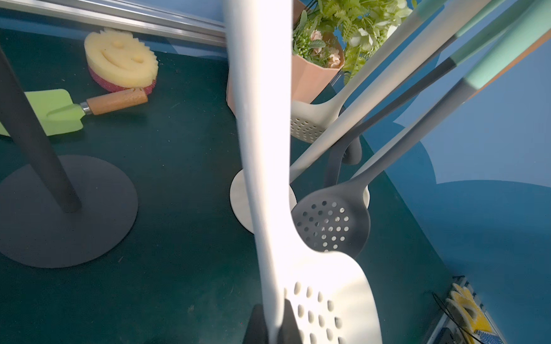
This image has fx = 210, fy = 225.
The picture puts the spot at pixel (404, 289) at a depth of 460 millimeters.
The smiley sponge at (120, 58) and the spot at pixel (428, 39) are 394 millimeters apart.
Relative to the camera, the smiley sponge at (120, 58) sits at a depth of 328 millimeters.
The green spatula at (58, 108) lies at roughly 284 millimeters from the camera.
